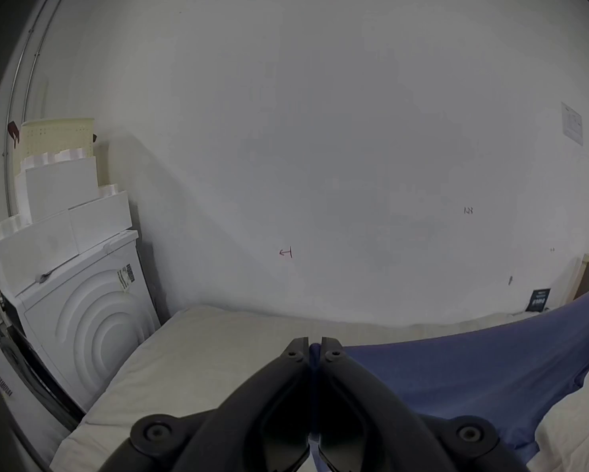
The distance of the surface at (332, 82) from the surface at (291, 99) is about 14.0cm.
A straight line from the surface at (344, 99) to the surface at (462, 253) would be 68.2cm long.
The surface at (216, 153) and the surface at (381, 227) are 62.2cm apart.
